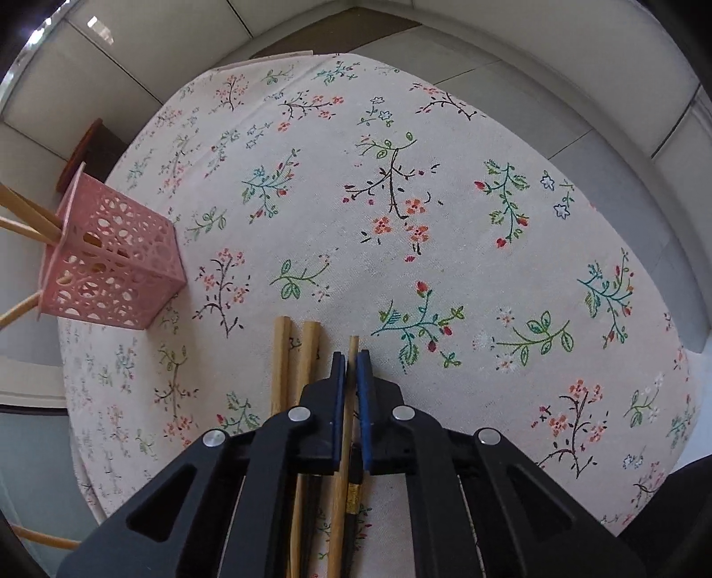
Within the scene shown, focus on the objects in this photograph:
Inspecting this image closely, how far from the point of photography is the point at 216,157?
0.192 meters

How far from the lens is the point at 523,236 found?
0.387 ft

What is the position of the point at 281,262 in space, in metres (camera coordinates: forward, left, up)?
(0.151, 0.039, 0.018)

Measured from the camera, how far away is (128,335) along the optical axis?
0.184m

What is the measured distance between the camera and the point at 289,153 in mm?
167

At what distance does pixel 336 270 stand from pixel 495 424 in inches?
4.37

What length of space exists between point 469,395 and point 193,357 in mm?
165

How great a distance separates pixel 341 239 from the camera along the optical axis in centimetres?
14.4

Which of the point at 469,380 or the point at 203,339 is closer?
the point at 469,380

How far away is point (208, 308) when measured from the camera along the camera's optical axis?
16.0 centimetres

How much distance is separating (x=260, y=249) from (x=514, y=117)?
566 mm

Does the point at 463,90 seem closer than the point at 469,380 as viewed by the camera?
No

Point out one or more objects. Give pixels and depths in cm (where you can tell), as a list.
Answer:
- floral cloth (401, 200): 13.9 cm
- pink basket (111, 262)
- thin wooden chopstick (353, 351): 12.7 cm

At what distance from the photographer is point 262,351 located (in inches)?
5.64

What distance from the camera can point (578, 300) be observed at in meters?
0.104

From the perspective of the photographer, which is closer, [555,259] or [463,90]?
[555,259]

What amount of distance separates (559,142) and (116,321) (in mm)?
706

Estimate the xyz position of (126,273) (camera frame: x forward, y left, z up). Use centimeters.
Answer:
(12.5, 13.7, 1.3)
